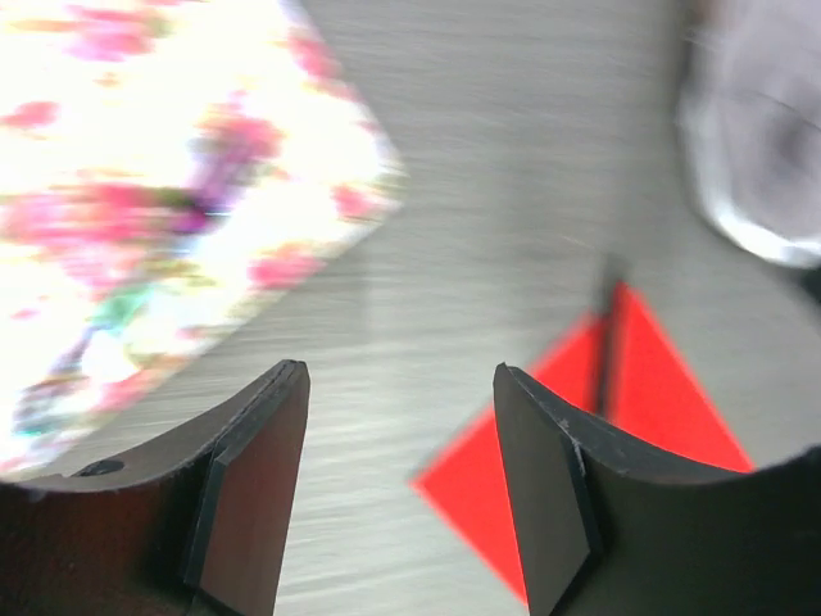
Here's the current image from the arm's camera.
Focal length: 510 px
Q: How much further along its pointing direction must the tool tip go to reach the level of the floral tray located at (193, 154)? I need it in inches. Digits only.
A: 6.3
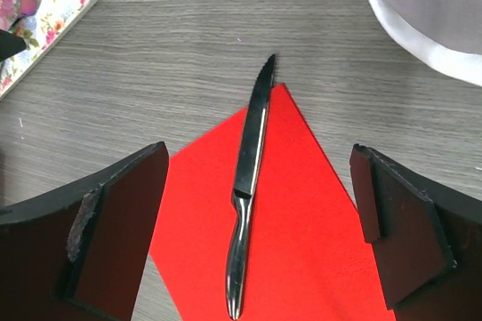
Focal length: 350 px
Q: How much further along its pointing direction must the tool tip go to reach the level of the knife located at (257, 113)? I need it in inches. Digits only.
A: 3.1
